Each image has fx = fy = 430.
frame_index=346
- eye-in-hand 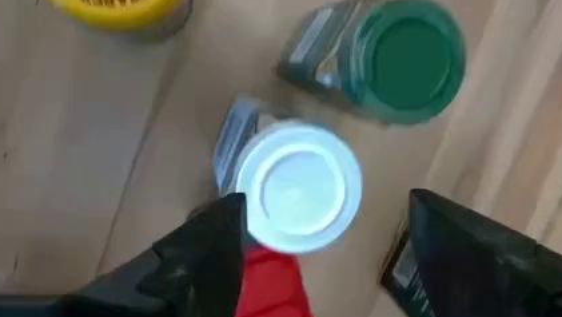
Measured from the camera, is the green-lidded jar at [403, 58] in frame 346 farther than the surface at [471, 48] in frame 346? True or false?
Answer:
false
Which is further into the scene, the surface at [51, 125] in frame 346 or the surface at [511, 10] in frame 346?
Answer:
the surface at [511, 10] in frame 346
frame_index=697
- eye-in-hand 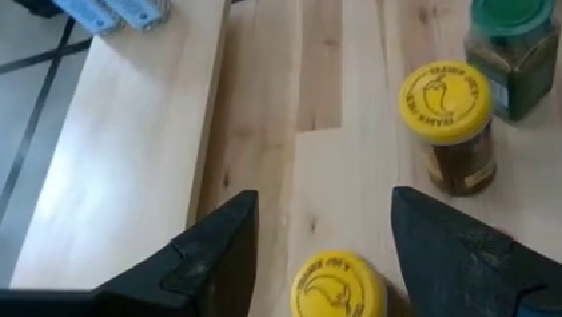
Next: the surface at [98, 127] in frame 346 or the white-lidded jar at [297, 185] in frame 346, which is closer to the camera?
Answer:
the white-lidded jar at [297, 185] in frame 346
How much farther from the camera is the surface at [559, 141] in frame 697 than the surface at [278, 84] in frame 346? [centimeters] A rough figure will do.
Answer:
6 cm
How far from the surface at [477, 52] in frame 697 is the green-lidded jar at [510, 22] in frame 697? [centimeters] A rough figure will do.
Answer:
about 3 cm
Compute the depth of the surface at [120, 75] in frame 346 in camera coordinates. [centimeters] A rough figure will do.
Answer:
about 23 cm
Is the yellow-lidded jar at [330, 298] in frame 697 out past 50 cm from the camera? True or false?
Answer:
false
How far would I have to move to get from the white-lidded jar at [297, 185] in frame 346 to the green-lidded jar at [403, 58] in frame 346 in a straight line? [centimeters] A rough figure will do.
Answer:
about 6 cm
